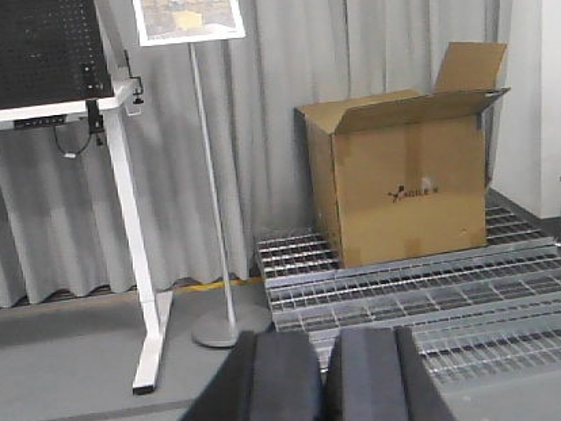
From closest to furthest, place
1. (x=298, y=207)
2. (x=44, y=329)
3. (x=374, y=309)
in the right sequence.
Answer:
(x=374, y=309)
(x=44, y=329)
(x=298, y=207)

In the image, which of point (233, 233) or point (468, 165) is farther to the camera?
point (233, 233)

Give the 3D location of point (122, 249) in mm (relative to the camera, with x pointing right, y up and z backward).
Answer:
(-605, -151, -2629)

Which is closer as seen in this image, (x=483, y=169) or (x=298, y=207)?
(x=483, y=169)

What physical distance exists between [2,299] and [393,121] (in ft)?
5.41

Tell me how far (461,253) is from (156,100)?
1232 mm

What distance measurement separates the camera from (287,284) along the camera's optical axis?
2146mm

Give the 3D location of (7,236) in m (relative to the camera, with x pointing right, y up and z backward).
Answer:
(-1.020, -0.096, -2.601)

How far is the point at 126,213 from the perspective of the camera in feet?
6.98

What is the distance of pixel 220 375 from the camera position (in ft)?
0.34

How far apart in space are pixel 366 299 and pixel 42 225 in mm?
1303

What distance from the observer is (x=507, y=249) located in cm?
219.7

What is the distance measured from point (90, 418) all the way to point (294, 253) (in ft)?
2.78

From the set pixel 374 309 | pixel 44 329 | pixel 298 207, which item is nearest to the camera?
pixel 374 309

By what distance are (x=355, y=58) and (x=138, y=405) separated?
150.0 cm

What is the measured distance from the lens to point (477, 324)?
77.76 inches

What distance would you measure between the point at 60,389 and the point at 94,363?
0.489 ft

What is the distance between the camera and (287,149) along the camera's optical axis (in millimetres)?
2682

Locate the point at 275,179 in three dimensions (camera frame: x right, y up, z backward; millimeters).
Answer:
(-18, 127, -2716)

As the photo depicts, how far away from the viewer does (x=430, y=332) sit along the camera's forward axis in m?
1.96

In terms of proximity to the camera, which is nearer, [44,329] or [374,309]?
[374,309]

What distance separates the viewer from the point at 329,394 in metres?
0.10

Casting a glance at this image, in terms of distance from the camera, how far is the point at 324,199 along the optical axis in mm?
2308
